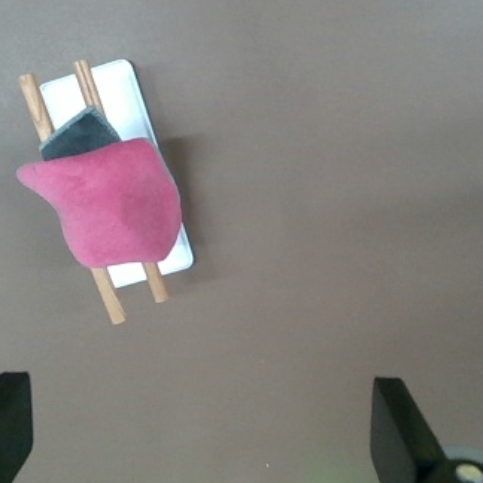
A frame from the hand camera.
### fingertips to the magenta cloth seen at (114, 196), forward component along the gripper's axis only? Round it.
That'd be 0.30 metres.

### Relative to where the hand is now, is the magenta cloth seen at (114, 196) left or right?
For the magenta cloth seen at (114, 196), it's left.

